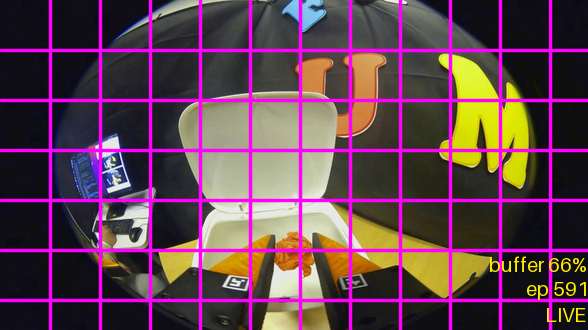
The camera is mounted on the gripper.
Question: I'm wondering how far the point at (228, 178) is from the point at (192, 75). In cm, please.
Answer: It's about 85 cm.

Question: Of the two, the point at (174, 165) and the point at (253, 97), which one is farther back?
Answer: The point at (174, 165).

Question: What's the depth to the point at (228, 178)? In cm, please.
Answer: Its depth is about 22 cm.

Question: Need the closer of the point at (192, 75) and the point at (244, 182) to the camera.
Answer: The point at (244, 182), by the look of it.

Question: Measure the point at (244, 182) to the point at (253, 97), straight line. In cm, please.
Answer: They're about 14 cm apart.

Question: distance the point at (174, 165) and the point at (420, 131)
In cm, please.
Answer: Close to 113 cm.

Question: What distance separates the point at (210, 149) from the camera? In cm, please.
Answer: 19 cm, roughly.

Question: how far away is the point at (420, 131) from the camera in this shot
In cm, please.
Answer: The point at (420, 131) sits about 29 cm away.

